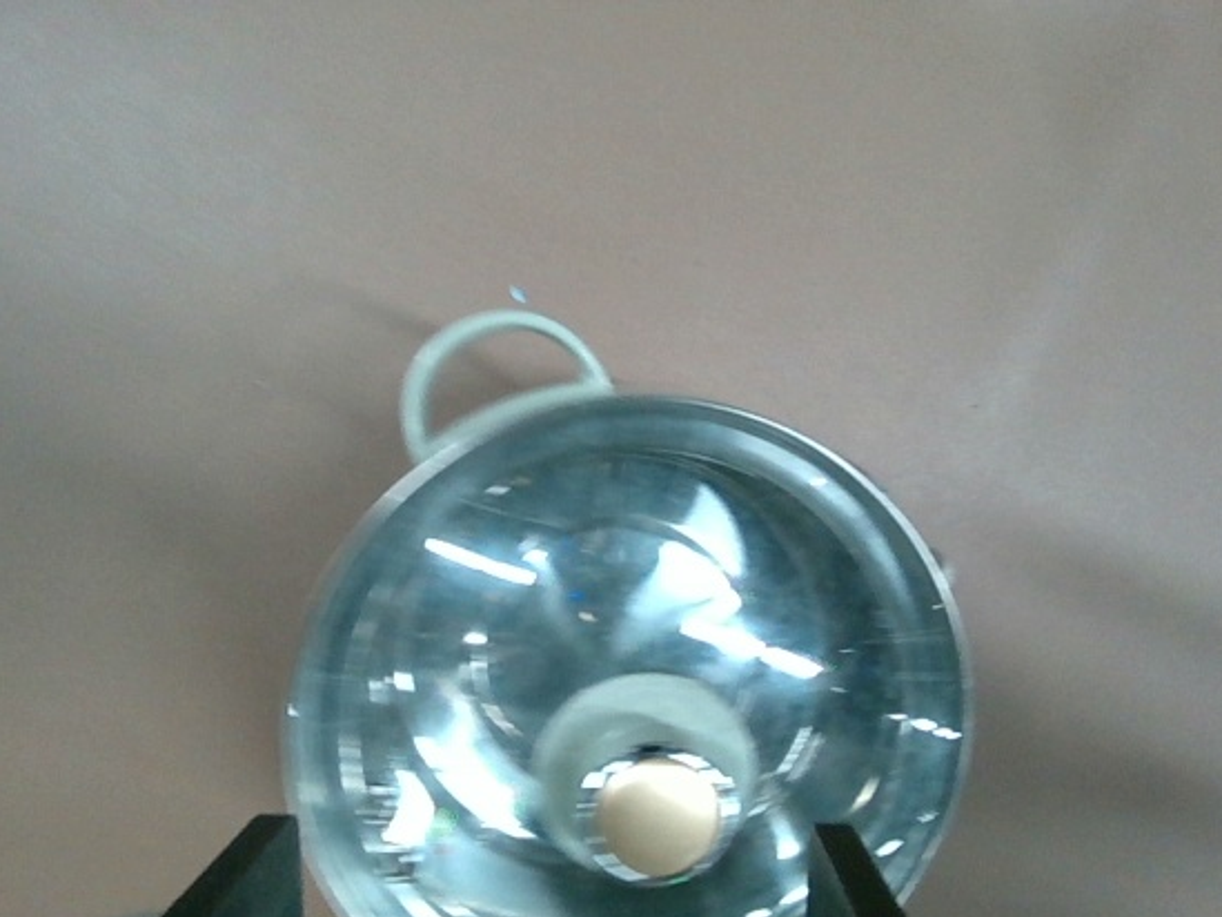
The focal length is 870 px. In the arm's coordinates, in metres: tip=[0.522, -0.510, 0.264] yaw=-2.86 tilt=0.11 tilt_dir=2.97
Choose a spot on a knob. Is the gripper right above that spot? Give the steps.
Knob: at (659, 815)
Going straight down, the gripper lands at: (536, 598)
Offset right in the picture ≈ 0.031 m
Offset up in the picture ≈ -0.022 m
Picture right, in the arm's axes = (cos(yaw), sin(yaw)) = (cos(-2.86), sin(-2.86)) = (-0.961, -0.278)
Picture up, in the arm's axes = (-sin(yaw), cos(yaw)) = (0.278, -0.961)
Move = offset right · picture right + offset up · picture up = 0.031 · (-0.961, -0.278) + (-0.022) · (0.278, -0.961) = (-0.036, 0.013) m
Target = tip + move = (0.522, -0.510) + (-0.036, 0.013) = (0.486, -0.497) m
Distance to move = √((-0.036)² + 0.013²) = 0.038 m
Lined up (within 0.02 m)? 0.038 ≥ 0.02, so no
